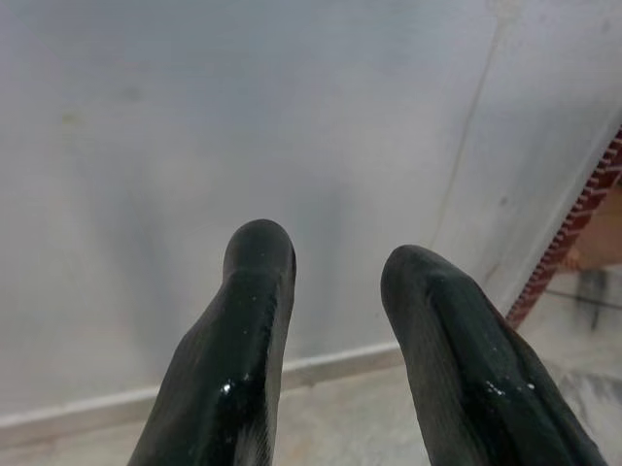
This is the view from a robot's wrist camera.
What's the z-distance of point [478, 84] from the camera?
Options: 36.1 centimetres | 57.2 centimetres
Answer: 57.2 centimetres
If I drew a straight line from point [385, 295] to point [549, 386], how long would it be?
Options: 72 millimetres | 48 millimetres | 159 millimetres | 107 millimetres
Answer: 48 millimetres
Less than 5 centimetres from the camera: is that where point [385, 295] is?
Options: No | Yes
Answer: No
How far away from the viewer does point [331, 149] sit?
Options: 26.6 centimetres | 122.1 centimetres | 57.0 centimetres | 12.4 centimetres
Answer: 57.0 centimetres
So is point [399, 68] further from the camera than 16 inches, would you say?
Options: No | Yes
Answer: Yes
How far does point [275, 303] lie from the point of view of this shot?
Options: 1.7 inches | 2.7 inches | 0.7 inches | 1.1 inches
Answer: 2.7 inches
